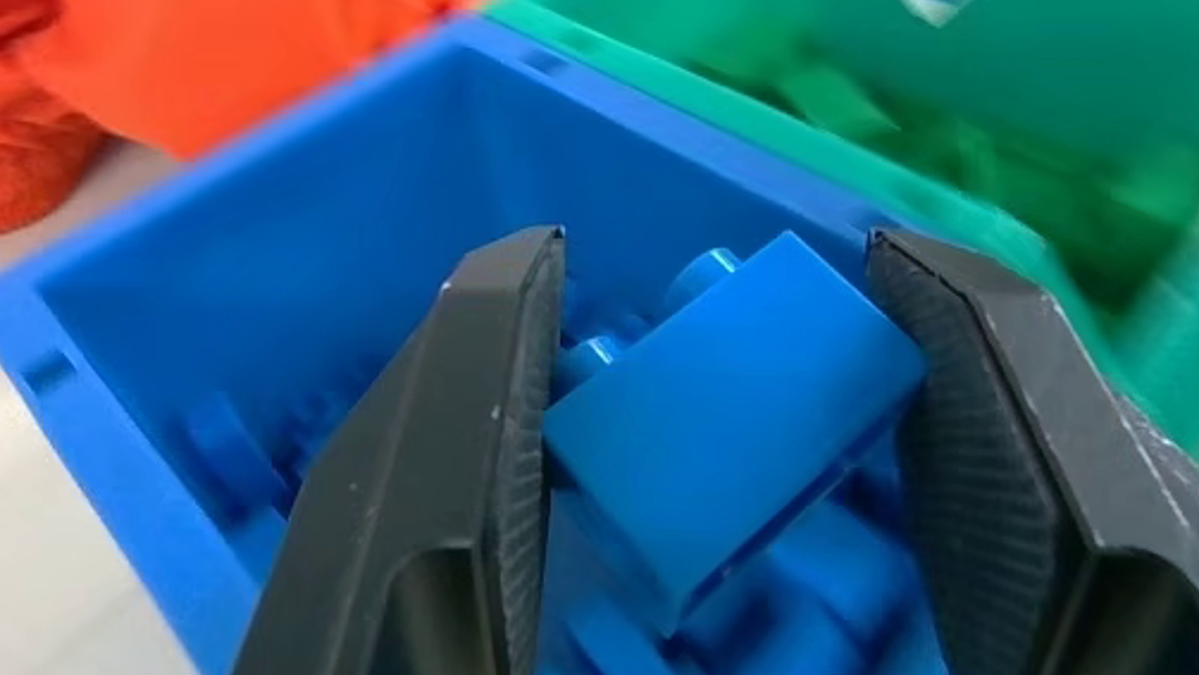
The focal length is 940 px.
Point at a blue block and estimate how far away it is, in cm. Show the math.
Location: (711, 409)
Edge pixels: (610, 525), (851, 284)
Span in the image = √((851 - 610)² + (525 - 284)²) = 341 px
True span ≈ 2.9 cm
Distance from the camera = focal length × true span / span in the image = 940 × 2.9 / 341 = 8.0 cm
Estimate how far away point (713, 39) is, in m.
0.275
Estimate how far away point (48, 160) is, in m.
0.302
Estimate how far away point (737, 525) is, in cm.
7.4
